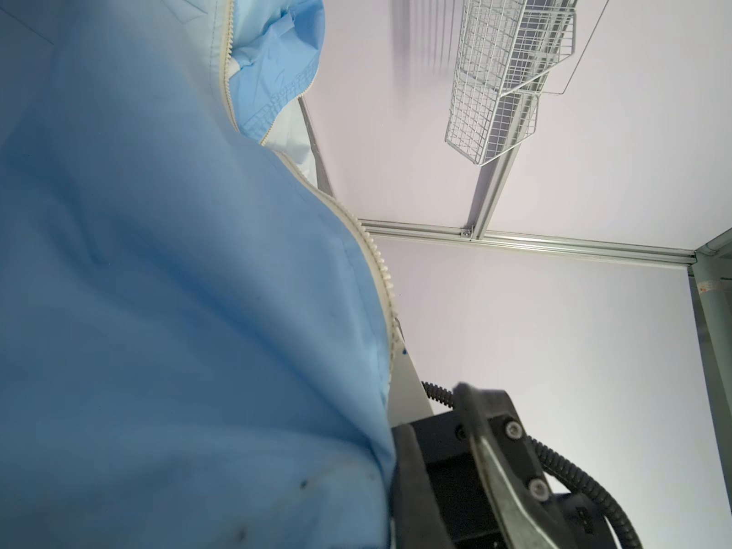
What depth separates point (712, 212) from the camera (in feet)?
2.085

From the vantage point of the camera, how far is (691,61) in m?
0.404

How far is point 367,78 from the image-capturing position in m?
0.536

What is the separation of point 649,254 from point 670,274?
74mm

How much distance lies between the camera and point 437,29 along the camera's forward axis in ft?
1.481

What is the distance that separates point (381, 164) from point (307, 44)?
41.4 cm

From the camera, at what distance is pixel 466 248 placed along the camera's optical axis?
874 millimetres

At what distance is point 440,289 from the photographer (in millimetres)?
848

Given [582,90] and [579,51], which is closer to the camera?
[579,51]

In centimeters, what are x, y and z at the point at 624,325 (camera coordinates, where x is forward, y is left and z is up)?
(75.4, -65.3, -12.0)

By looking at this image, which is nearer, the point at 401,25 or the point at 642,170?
the point at 401,25

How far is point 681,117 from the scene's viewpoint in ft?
1.564

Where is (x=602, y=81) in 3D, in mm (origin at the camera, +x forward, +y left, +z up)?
(451, -361, 275)

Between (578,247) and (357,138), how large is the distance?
0.639 metres

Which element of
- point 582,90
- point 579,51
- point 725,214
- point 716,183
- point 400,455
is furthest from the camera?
point 725,214

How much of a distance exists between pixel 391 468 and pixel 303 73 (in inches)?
13.71

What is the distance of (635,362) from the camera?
726 millimetres
